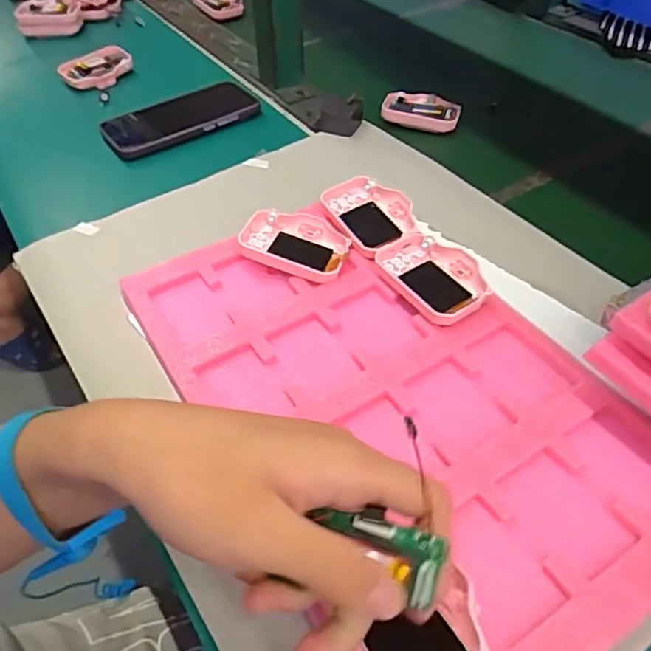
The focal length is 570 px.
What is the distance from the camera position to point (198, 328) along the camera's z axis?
1.350 ft

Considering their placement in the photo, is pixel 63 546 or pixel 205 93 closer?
pixel 63 546

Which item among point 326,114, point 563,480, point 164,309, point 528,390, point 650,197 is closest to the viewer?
point 563,480

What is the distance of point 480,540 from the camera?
1.000ft

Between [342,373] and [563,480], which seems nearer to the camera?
[563,480]

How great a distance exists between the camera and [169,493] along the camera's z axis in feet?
0.706

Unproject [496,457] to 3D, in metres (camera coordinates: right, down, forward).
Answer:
(0.100, 0.078, 0.337)

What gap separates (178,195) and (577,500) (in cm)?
41.9

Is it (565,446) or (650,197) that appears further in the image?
(650,197)

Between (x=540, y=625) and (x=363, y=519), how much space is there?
113mm

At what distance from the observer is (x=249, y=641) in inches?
11.12

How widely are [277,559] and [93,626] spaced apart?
1.048 ft

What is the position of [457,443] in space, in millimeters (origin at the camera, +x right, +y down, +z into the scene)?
(80, 71, 345)

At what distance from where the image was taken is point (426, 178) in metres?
0.552

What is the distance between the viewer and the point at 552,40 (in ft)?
2.629

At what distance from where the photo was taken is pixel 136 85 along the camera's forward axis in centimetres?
69.1

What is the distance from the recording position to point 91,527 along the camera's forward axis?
280 millimetres

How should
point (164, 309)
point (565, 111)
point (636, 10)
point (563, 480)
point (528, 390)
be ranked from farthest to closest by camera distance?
point (636, 10), point (565, 111), point (164, 309), point (528, 390), point (563, 480)

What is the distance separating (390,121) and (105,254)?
33.1cm

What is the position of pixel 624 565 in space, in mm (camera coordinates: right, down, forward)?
(151, 121, 290)

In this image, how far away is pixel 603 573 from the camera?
0.945 ft

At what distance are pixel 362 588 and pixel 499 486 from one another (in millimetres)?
141

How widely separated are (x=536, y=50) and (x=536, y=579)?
73.0 cm
